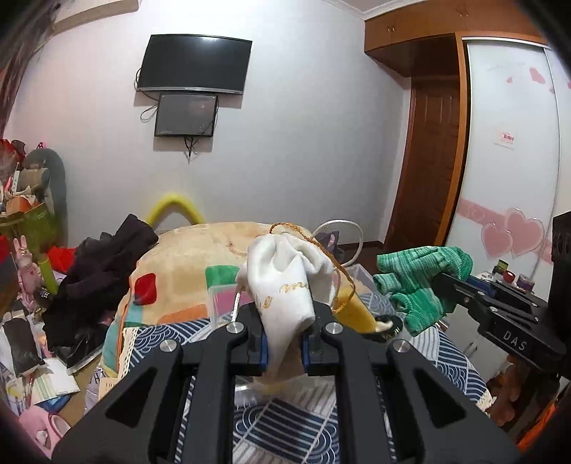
(1) Can you tell me which is farther away, the yellow sponge at pixel (353, 310) or the point at (212, 205)?
Solution: The point at (212, 205) is further.
(2) Looking at this photo, is the point at (314, 81) or the white drawstring pouch at pixel (285, 278) farther from where the picture was taken?
Solution: The point at (314, 81) is farther.
(3) Estimate depth: the point at (216, 291). Round it.
Solution: Its depth is about 0.3 m.
(4) how far the white drawstring pouch at pixel (285, 278) from the yellow sponge at pixel (353, 310)
Round it.
Solution: I get 0.2 m.
(5) How far away from the viewer does the point at (317, 103) sit? Round it.
Solution: Close to 1.5 m.
(6) How far back is the point at (147, 170) relative to the point at (112, 259), as seen by the camera? Round it.
Solution: The point at (147, 170) is 0.6 m farther back.
